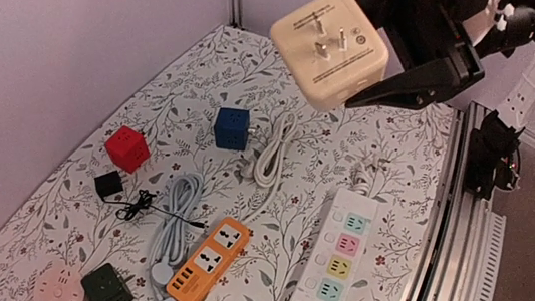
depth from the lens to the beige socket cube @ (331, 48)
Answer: The beige socket cube @ (331, 48) sits about 18.7 cm away.
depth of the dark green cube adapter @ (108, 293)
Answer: The dark green cube adapter @ (108, 293) sits about 44.9 cm away.
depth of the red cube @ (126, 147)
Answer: The red cube @ (126, 147) sits about 61.1 cm away.
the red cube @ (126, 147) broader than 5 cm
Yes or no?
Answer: yes
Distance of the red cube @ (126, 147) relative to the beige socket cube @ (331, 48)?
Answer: Approximately 50.8 cm.
